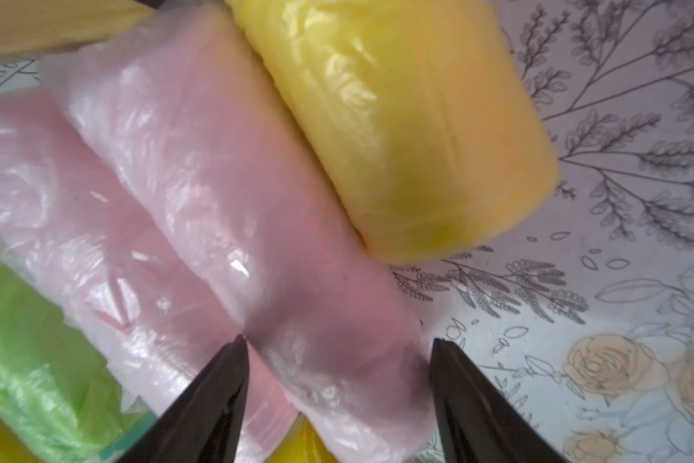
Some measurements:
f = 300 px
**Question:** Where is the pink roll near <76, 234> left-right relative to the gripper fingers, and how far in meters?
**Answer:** Left: 0.086 m

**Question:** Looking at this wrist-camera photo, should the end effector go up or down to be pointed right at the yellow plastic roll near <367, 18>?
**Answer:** Up

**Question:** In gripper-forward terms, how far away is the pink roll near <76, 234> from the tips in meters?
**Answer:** 0.018 m

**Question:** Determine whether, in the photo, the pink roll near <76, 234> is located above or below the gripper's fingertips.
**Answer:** Above

